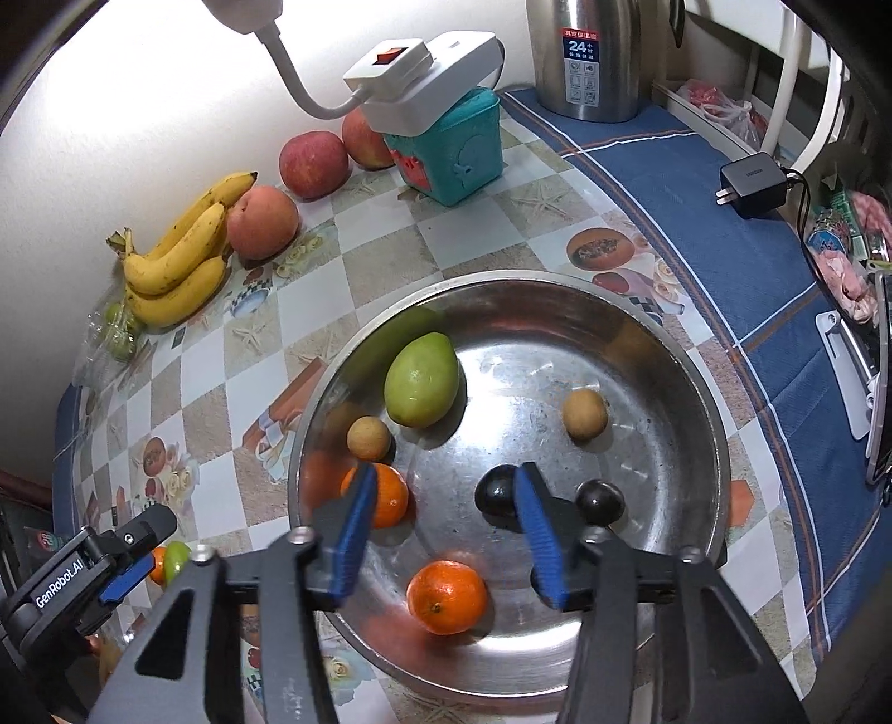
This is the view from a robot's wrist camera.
Width-wise, the green fruit at (422,375) comes in at 4 centimetres.
